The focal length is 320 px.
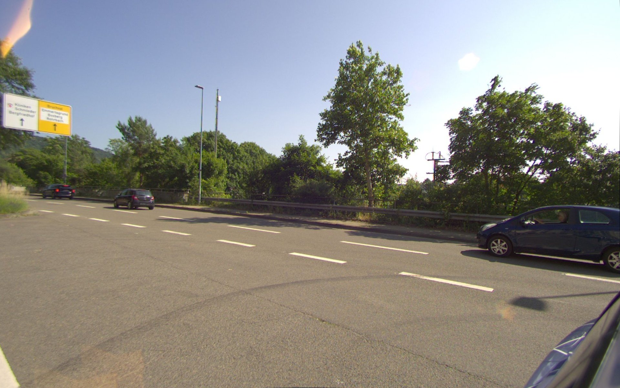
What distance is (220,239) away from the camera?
988 centimetres

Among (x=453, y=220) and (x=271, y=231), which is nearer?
(x=271, y=231)

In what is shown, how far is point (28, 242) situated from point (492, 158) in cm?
1634

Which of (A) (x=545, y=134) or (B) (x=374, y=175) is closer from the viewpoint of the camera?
(A) (x=545, y=134)

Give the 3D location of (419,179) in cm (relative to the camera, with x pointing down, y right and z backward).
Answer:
(-58, 629, -1768)

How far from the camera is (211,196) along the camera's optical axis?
28.0 meters

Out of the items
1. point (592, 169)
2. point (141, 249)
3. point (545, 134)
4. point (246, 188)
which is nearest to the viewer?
point (141, 249)

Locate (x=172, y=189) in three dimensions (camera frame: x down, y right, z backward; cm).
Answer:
(-4, -1310, -3156)

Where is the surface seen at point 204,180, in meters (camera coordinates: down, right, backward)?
(-0.86, -9.28, -29.39)

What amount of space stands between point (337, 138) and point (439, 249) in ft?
37.6

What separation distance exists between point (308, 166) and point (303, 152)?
1.06 meters

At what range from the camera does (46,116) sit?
23.7 meters

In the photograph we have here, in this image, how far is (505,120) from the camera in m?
14.1

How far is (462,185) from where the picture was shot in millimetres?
17236

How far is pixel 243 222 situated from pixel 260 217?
3810 millimetres

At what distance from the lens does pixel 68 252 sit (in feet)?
22.8

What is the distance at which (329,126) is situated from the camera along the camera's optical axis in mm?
18093

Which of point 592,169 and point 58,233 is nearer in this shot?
point 58,233

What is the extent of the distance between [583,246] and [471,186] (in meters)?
11.5

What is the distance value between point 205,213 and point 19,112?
14694mm

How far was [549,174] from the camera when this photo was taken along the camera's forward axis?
15359 mm

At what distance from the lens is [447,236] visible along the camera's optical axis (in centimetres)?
1273

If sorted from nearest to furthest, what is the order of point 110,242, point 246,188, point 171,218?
point 110,242, point 171,218, point 246,188
